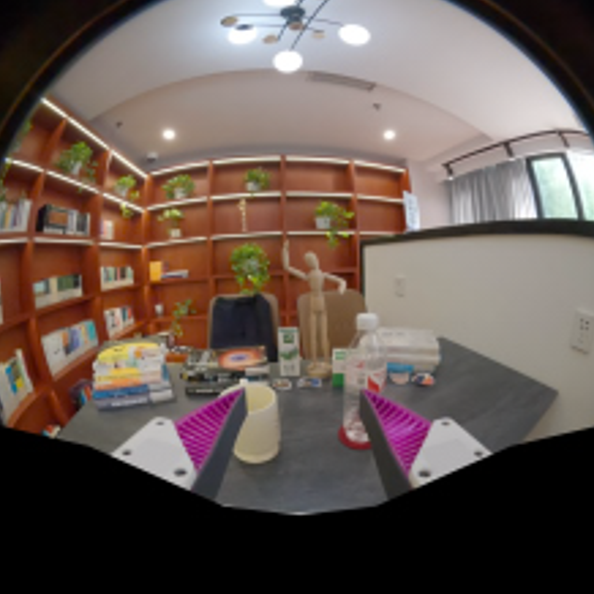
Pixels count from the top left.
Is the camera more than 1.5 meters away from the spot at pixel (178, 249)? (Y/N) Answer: Y
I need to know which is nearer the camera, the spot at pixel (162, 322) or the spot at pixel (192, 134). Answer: spot at pixel (192, 134)
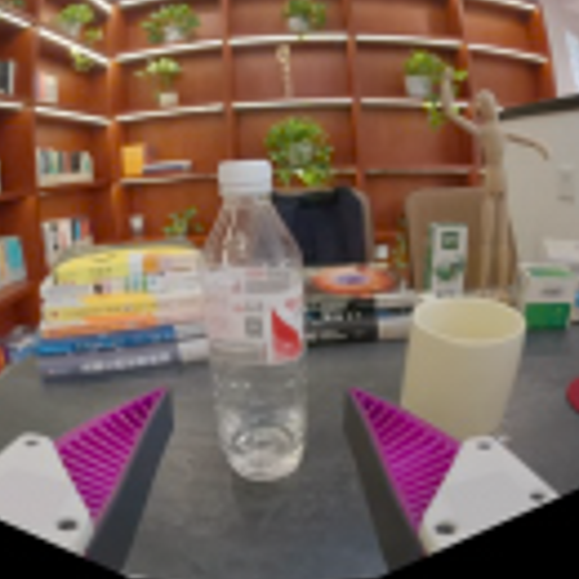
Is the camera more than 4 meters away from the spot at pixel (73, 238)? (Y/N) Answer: N
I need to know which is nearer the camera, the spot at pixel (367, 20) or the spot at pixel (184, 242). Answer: spot at pixel (184, 242)
